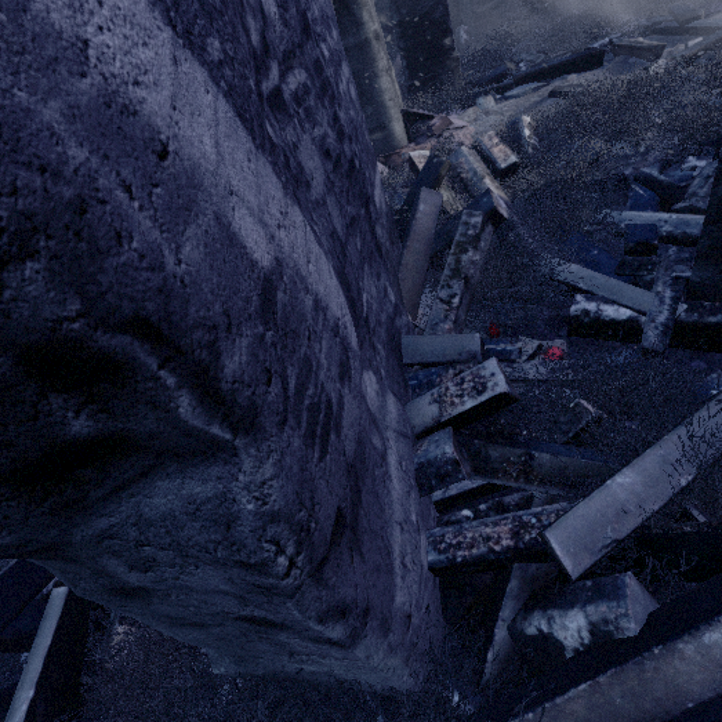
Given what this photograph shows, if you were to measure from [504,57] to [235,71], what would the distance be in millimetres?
8121

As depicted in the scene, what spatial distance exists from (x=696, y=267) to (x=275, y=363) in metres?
2.82

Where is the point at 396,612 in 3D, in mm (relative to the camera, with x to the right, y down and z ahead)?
(128, 872, 1542)

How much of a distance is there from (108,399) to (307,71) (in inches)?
79.8

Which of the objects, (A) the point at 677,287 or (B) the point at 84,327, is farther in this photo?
(A) the point at 677,287

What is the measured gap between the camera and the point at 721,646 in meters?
1.28

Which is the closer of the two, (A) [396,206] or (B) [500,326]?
(B) [500,326]

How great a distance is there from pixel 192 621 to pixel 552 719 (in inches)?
46.9

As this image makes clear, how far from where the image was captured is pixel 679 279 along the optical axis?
276 cm

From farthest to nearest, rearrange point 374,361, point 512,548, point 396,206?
point 396,206
point 374,361
point 512,548

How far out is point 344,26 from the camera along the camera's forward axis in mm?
5301

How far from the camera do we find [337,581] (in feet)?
3.84

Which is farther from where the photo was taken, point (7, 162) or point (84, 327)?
point (84, 327)

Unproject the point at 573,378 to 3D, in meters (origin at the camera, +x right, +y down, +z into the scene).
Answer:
(1.25, 0.10, 2.55)

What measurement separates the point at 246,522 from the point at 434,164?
12.8ft

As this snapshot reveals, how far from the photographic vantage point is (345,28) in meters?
5.31

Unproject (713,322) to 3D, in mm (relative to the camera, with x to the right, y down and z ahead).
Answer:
(2054, -227, 2490)

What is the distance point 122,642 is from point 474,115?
7.13 meters

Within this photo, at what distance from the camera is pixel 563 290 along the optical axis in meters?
3.15

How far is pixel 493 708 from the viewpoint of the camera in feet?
5.17

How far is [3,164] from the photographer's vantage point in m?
0.48

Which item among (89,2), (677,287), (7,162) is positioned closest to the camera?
(7,162)

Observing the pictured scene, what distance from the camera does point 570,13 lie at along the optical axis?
7649mm
